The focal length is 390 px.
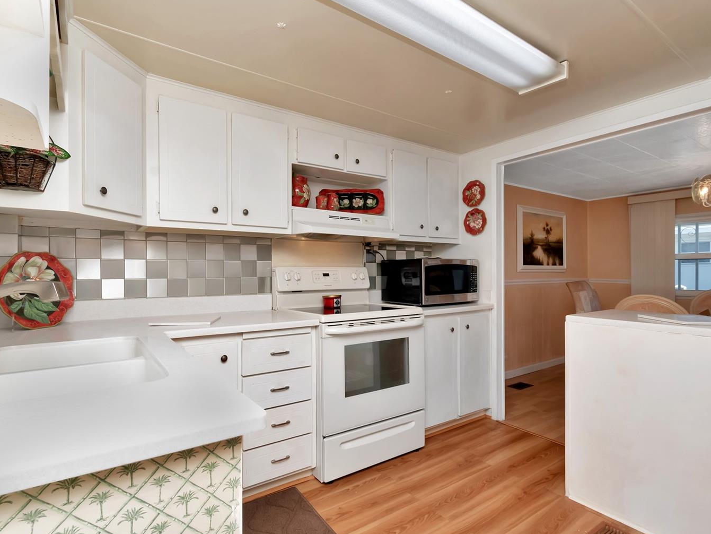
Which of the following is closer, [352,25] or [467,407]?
[352,25]

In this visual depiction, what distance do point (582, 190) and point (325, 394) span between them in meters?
4.52

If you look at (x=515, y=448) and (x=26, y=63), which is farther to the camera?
(x=515, y=448)

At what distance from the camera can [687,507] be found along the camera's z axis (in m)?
1.69

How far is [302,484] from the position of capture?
7.17 feet

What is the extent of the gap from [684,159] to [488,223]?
2.23m

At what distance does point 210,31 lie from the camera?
167 centimetres

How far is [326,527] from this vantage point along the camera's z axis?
5.93ft

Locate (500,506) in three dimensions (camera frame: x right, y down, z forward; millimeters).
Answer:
(738, 1232, 2018)

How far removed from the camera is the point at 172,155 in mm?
2062

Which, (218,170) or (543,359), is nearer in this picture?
(218,170)

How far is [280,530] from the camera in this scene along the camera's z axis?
1784mm

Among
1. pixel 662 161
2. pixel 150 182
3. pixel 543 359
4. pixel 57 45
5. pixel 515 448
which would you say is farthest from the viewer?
pixel 543 359

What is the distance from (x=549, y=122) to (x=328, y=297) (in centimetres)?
199

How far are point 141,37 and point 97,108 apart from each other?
1.21 feet

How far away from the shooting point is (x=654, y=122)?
7.97ft

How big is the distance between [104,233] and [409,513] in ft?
7.27

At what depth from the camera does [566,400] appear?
2069mm

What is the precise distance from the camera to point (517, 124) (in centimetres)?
282

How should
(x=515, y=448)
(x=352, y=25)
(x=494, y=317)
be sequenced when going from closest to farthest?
(x=352, y=25)
(x=515, y=448)
(x=494, y=317)

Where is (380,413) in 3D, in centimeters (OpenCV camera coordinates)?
(15, 92, 243)

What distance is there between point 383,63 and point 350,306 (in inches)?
65.6

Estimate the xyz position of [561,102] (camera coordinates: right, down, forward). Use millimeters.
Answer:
(1268, -1016, 2468)
